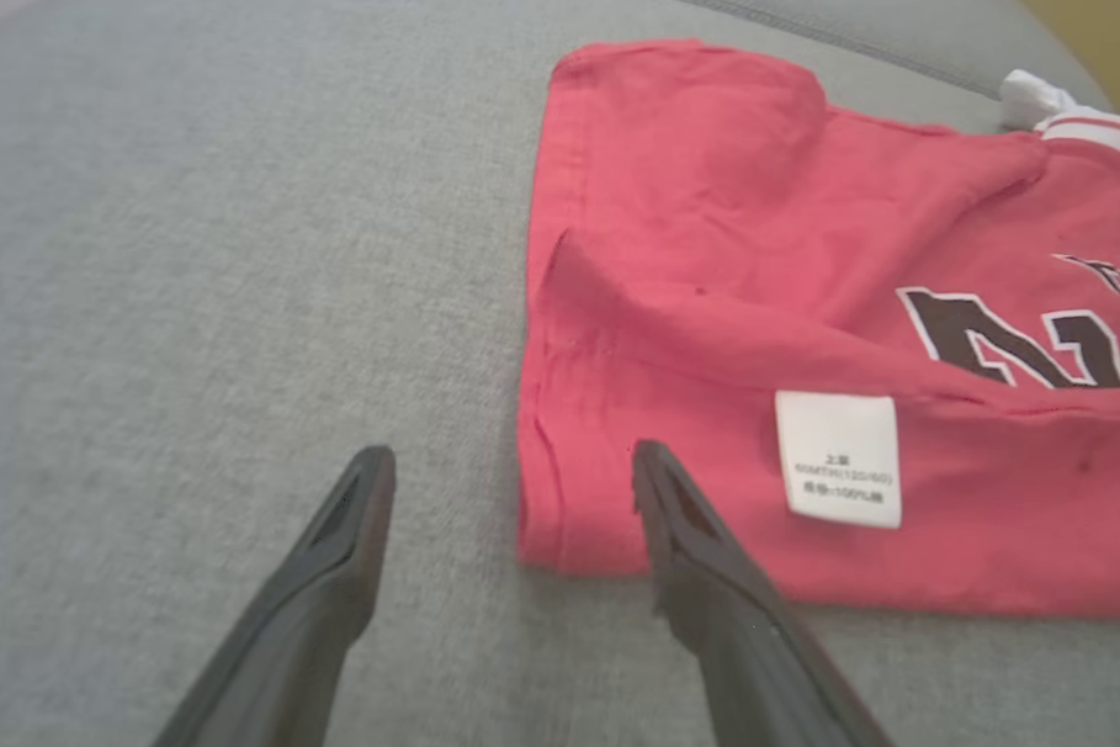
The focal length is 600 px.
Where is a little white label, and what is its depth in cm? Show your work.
Position in the image: (837, 427)
Endpoints: (781, 459), (897, 459)
Size in pixels = 897 - 781 = 116 px
Actual size ~ 2.6 cm
Depth = focal length * actual size / size in pixels = 600 * 2.6 / 116 = 13.4 cm
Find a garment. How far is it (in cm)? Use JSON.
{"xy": [1029, 281], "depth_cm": 20.3}
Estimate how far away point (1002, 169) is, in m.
0.22
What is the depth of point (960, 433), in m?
0.14
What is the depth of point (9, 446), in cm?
12.7
